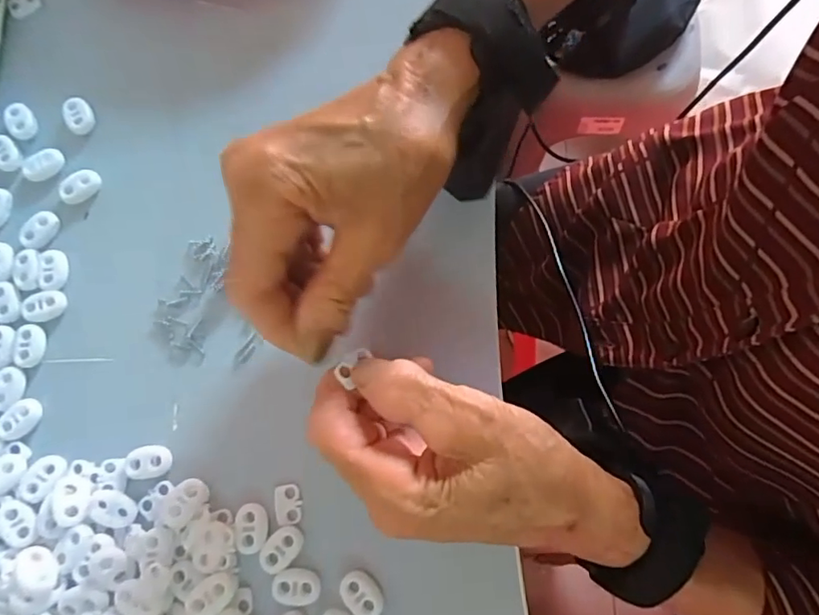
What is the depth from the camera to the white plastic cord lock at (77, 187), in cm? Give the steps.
Opposite edges: (58, 187), (101, 187)
Actual span across the line of sight ≈ 2.3 cm
Apparent span = 101 - 58 = 43 px
Focal length ≈ 550 px
Depth = focal length · actual span / apparent span = 550 · 2.3 / 43 = 29.4 cm
